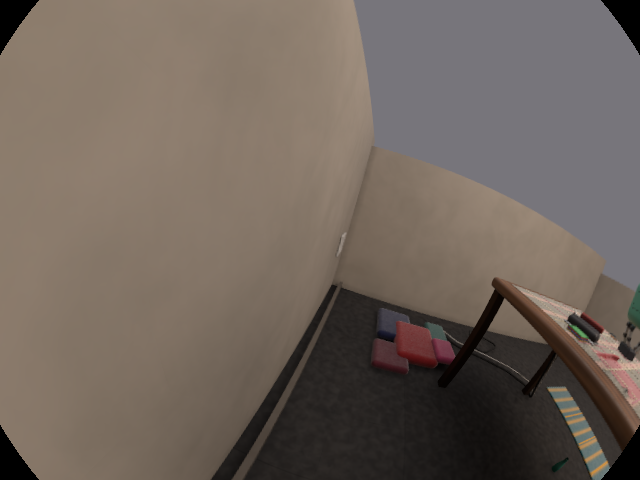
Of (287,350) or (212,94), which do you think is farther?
(287,350)

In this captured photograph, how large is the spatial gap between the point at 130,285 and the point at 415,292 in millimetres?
2233

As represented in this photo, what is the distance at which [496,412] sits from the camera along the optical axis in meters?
0.806

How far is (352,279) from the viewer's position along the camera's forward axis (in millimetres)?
2163

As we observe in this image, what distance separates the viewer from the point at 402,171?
1839 millimetres

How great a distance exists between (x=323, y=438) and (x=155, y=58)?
1.166 m

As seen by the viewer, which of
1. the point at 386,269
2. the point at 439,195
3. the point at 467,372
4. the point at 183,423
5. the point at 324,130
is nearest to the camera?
the point at 183,423

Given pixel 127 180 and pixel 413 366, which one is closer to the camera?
pixel 127 180

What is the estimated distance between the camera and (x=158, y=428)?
0.182 metres

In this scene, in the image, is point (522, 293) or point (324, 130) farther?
point (522, 293)

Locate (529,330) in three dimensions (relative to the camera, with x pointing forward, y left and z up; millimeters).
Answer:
(1704, -2574, -1112)

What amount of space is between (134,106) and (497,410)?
1936 mm

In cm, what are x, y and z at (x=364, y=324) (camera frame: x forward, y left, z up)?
(166.1, -35.4, -67.2)

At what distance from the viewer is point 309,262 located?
0.857 metres

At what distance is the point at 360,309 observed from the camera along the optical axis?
1.875 m

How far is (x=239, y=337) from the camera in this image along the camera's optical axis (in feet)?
1.361

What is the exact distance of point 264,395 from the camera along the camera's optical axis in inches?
31.91

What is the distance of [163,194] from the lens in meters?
0.162

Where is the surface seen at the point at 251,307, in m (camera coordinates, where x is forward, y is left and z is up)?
(0.437, 0.144, -0.141)

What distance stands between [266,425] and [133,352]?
31.54 inches

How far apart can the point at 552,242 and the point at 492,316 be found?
1748mm

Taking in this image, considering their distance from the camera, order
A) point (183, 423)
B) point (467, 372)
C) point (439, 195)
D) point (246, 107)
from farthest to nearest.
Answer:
point (439, 195)
point (467, 372)
point (183, 423)
point (246, 107)

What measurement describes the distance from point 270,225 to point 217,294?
0.167m
